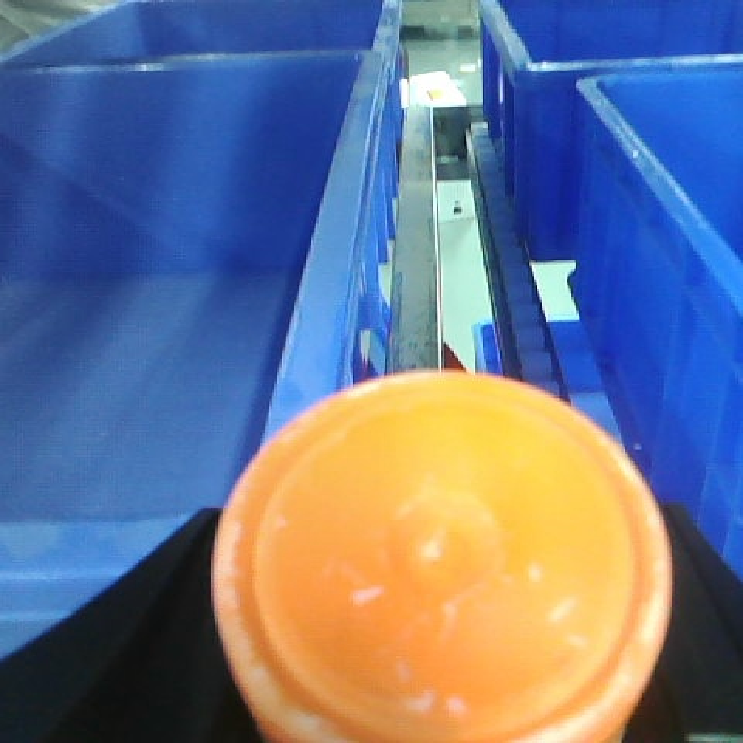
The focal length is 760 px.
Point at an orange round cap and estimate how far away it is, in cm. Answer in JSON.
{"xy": [445, 550], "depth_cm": 8.1}
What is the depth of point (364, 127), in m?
0.378
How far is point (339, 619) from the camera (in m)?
0.077
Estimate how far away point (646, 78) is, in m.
0.535
